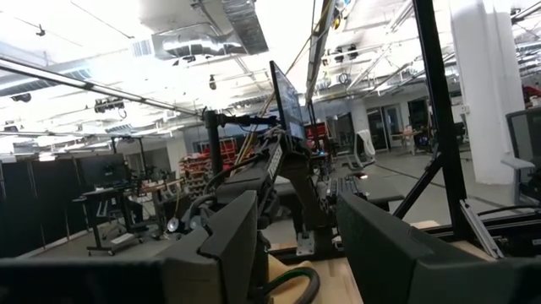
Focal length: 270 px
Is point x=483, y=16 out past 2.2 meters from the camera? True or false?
true
